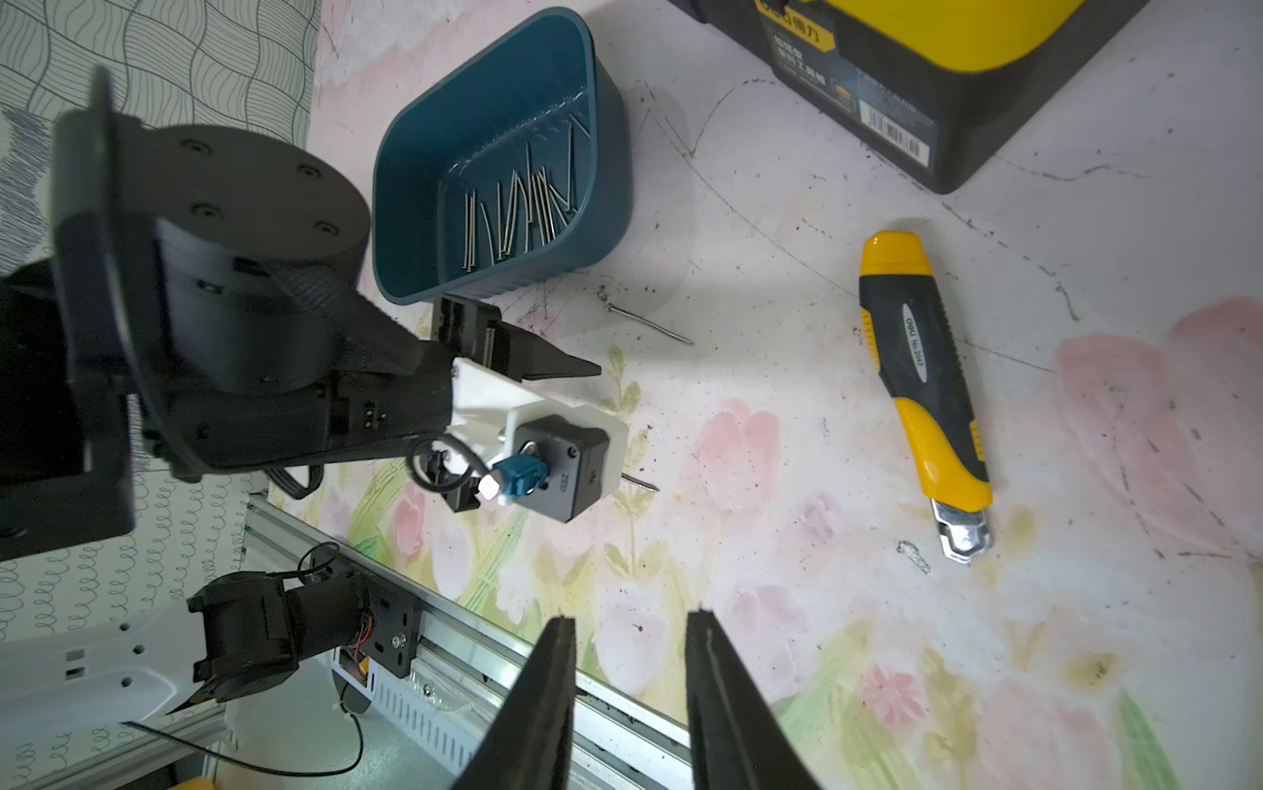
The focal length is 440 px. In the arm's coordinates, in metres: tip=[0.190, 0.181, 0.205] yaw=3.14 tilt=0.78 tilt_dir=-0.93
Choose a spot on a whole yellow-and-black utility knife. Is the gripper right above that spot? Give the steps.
Whole yellow-and-black utility knife: pixel (905, 316)
Going straight down, the gripper lands at: (796, 520)
Error right in the picture: about 0.061 m
Error up in the picture: about 0.101 m
Picture right, in the arm's axes = (cos(yaw), sin(yaw)) = (cos(3.14), sin(3.14)) = (-1.000, 0.002)
Picture up, in the arm's axes = (-sin(yaw), cos(yaw)) = (-0.002, -1.000)
Move = error right * picture right + error up * picture up = 0.061 * (-1.000, 0.002) + 0.101 * (-0.002, -1.000) = (-0.061, -0.101) m
Target = tip + move = (0.190, 0.181) + (-0.061, -0.101) = (0.129, 0.080) m
Distance to move = sqrt((-0.061)^2 + (-0.101)^2) = 0.118 m
Lined up (within 0.02 m)? 0.118 >= 0.02, so no
